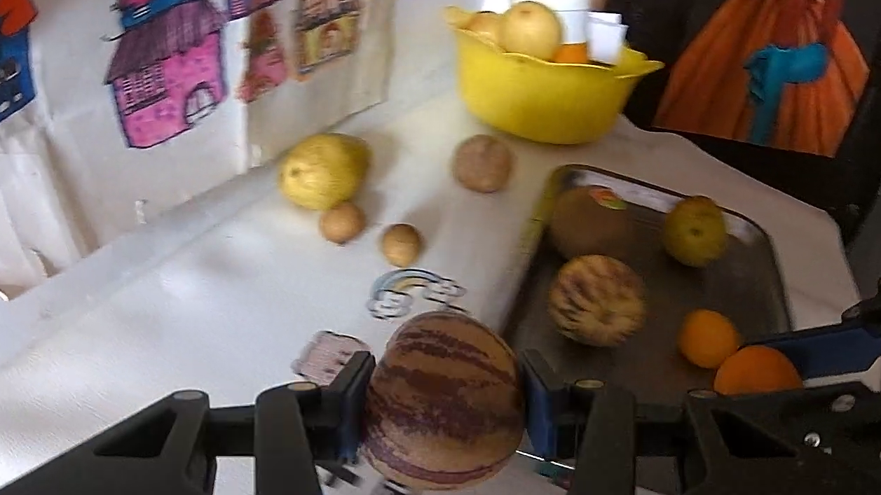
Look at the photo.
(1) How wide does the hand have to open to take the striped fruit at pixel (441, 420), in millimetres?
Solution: 38 millimetres
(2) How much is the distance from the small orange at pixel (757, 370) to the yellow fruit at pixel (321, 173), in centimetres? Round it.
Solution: 27 centimetres
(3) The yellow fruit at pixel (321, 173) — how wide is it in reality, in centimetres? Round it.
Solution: 6 centimetres
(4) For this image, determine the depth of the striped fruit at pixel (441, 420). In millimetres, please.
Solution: 115 millimetres
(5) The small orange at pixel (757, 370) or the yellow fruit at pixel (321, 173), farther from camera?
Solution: the yellow fruit
